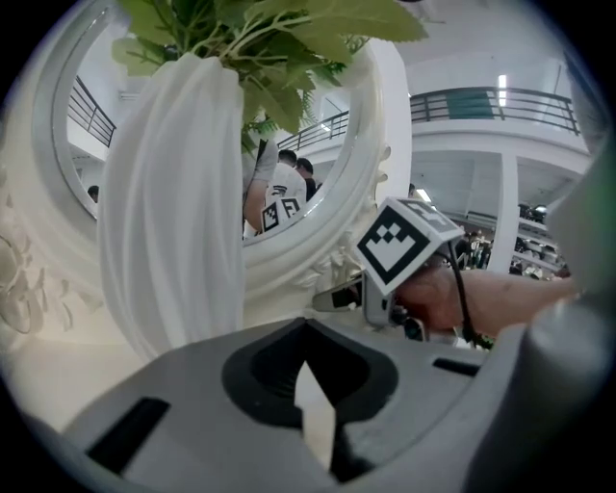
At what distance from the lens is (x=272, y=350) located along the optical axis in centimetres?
6.7

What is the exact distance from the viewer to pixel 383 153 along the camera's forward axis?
0.242 meters

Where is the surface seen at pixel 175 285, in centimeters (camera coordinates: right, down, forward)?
(-4.5, 1.3, 3.9)

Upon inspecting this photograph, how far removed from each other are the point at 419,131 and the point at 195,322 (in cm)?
334.3

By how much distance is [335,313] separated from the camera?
22.2 centimetres

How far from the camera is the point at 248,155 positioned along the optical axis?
7.21 inches

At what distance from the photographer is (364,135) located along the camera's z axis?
0.218 meters

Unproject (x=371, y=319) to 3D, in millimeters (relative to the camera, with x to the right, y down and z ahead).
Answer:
(63, 72, 129)

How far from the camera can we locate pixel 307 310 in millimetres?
224

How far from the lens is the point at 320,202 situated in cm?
20.8

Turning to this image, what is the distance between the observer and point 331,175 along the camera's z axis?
22.9 centimetres

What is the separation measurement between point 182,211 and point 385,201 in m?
0.145

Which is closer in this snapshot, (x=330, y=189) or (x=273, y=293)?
(x=273, y=293)

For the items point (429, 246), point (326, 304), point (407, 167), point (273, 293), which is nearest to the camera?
point (429, 246)

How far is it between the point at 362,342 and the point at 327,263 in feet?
0.531

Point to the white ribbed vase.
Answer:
(173, 202)

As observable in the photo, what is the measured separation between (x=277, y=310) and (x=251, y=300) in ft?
0.166

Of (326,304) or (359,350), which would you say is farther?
(326,304)
